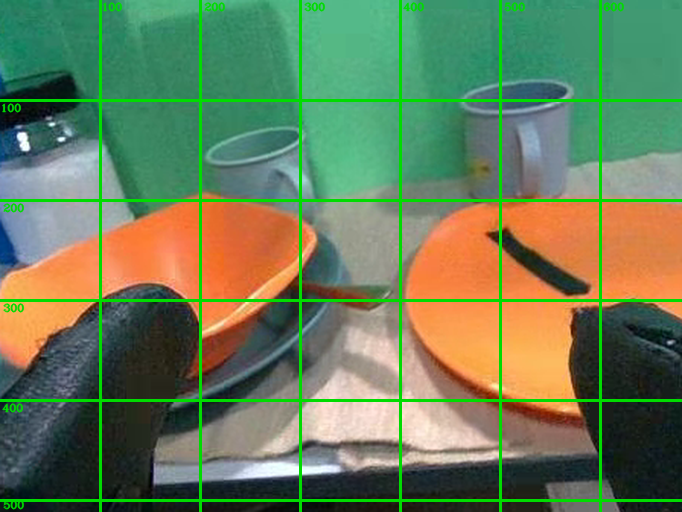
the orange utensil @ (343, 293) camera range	34 centimeters
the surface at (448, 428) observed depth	29 centimeters
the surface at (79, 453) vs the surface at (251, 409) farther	The surface at (251, 409)
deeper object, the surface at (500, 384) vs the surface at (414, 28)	The surface at (414, 28)
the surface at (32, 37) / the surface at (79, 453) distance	58 centimeters
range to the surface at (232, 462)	30 centimeters
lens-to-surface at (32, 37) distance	55 centimeters
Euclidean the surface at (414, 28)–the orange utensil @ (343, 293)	28 centimeters
